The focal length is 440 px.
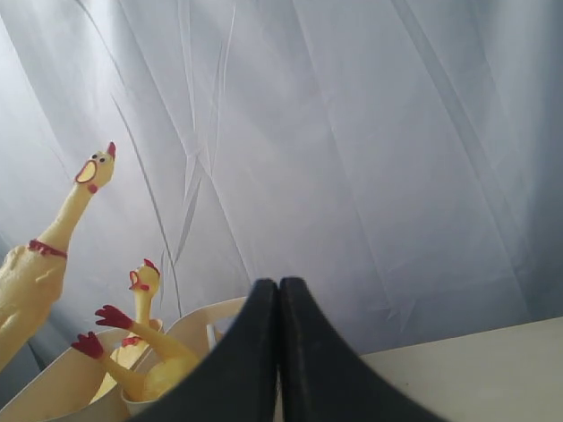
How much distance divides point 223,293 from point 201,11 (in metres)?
0.529

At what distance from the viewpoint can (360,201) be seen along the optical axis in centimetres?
80.0

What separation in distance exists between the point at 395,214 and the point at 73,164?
622mm

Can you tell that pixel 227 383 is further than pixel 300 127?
No

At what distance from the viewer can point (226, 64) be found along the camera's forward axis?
0.761 m

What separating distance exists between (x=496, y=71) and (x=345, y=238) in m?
0.374

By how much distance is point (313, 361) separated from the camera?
0.255 ft

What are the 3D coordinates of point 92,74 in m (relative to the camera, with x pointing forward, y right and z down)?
(0.802, -0.346, -0.250)

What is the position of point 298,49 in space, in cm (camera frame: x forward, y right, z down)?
(73.6, 2.9, -27.3)

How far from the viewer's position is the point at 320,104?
759mm

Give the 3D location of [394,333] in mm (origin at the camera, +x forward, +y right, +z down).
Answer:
(864, 216, 234)

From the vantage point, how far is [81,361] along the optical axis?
759mm

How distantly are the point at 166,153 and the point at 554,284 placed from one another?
0.732 metres

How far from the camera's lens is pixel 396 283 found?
0.836m

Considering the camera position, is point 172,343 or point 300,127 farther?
point 300,127

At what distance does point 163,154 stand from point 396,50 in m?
0.451

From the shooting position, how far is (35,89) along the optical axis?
83.1 cm

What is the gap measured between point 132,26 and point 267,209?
15.88 inches

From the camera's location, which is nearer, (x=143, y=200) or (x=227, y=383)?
(x=227, y=383)

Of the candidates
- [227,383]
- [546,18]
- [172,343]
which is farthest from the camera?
[546,18]

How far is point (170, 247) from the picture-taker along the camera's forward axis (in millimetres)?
878

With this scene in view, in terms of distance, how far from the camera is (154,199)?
0.853m

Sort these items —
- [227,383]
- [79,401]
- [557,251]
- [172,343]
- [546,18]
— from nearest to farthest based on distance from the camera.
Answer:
[227,383], [172,343], [546,18], [79,401], [557,251]
